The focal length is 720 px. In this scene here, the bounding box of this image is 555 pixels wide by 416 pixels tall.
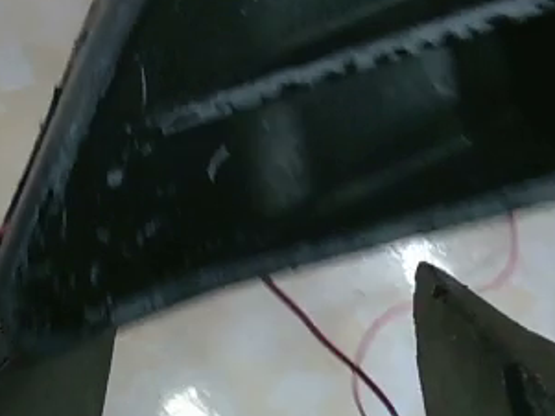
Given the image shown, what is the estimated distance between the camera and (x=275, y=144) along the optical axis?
89 millimetres

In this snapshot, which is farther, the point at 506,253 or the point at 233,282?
the point at 506,253

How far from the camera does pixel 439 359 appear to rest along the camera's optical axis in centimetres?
12.5

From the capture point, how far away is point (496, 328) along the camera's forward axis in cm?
10.8

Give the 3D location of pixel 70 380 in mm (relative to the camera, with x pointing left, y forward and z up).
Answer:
(33, 115, -28)

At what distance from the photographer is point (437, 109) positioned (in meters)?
0.092

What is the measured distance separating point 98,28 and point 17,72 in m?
0.151

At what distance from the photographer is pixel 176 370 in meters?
0.227

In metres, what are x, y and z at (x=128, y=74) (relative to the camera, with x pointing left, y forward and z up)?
(0.017, 0.081, 0.015)

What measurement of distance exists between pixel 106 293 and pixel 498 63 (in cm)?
5.7

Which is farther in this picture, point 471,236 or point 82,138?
point 471,236

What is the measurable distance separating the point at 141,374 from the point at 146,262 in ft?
0.471

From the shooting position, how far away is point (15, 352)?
0.096m

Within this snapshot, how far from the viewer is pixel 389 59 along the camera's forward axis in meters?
0.080

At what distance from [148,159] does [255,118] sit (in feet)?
0.045

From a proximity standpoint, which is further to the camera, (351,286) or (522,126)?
(351,286)

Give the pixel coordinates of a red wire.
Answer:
(369,383)

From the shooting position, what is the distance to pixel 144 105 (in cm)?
8.3
